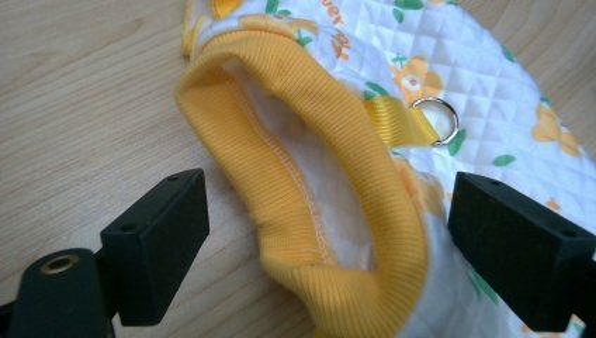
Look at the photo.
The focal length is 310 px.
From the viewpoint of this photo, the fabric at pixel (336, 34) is 12 cm away.
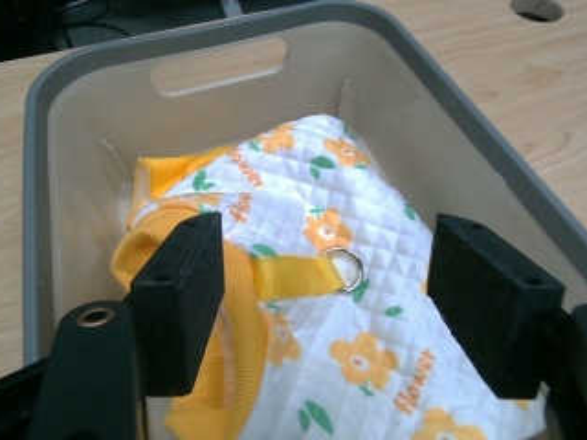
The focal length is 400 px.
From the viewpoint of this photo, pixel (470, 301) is 9 cm away.
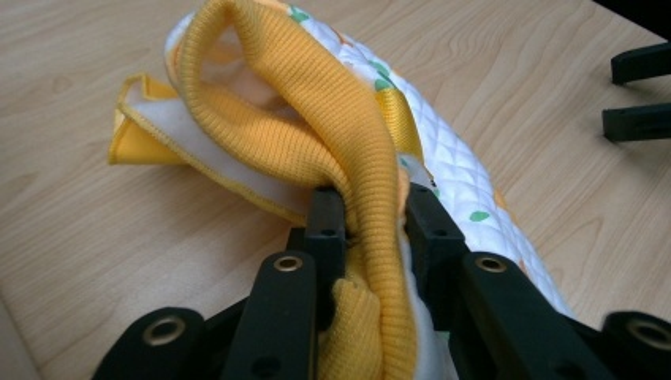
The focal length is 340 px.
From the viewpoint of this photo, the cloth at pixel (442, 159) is 13 cm away.
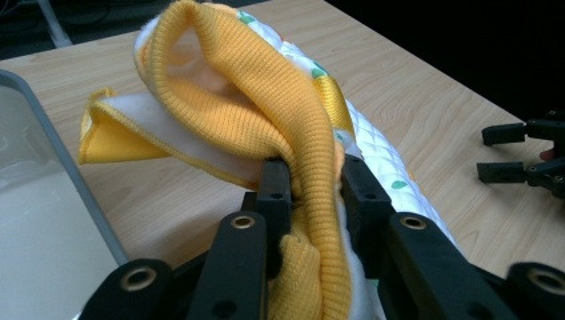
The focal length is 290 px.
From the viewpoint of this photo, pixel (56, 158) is 24 cm away.
